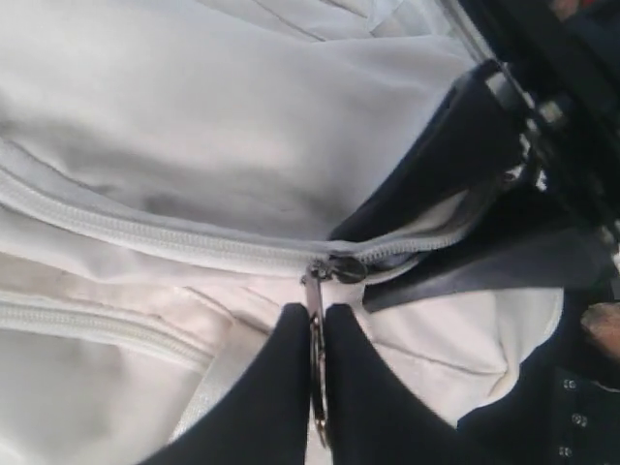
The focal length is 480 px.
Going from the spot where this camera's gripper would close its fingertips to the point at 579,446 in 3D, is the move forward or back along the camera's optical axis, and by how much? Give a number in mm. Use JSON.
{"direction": "forward", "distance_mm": 248}

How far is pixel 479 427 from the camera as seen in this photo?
369 mm

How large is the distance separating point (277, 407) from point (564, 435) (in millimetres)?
392

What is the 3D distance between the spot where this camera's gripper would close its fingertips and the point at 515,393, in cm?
34.4

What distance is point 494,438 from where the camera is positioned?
1.208 ft

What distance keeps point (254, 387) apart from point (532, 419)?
1.253ft

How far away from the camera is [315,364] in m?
0.10

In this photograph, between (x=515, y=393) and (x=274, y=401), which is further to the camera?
(x=515, y=393)

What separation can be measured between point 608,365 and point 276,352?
2.053 ft

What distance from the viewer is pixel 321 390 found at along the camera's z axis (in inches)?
4.12

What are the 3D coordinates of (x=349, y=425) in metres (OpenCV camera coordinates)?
(0.006, 0.031, 0.070)

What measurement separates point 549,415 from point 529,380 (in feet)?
0.10

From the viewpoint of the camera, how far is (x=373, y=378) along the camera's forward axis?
0.08 m

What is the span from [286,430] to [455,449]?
0.075 feet

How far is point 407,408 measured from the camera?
7.3 cm

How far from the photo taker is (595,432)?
14.45 inches

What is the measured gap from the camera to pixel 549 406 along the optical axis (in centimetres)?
38.9

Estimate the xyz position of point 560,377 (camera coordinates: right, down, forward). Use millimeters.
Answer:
(212, 140, 406)

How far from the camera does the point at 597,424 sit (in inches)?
14.53

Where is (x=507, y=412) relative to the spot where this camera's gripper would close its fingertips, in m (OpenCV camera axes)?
(0.157, 0.129, 0.265)

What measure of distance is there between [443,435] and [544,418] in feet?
1.26

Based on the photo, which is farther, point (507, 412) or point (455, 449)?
point (507, 412)

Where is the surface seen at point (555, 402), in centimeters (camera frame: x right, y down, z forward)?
(20.0, 15.5, 39.0)

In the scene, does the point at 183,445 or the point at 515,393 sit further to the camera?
the point at 515,393
